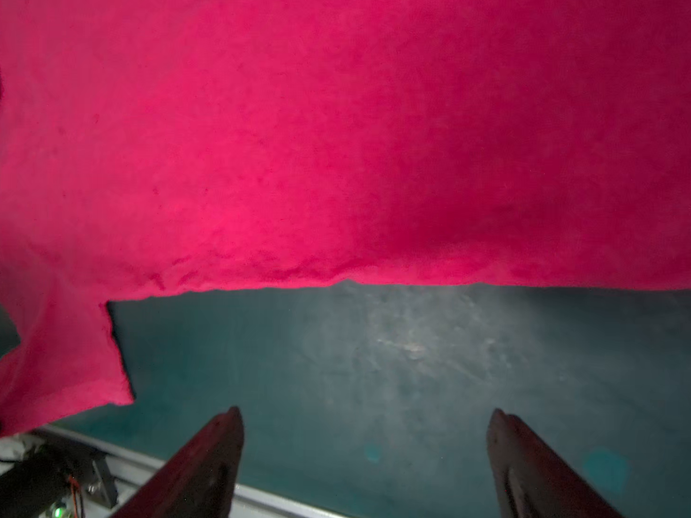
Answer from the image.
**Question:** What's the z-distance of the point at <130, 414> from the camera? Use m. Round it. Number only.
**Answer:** 0.31

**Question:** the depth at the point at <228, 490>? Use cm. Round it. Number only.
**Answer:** 9

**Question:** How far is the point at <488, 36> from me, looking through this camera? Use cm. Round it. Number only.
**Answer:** 12

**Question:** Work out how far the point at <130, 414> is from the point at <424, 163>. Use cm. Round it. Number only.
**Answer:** 34

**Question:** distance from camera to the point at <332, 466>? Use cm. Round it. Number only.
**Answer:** 21

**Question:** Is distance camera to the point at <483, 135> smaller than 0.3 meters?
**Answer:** Yes

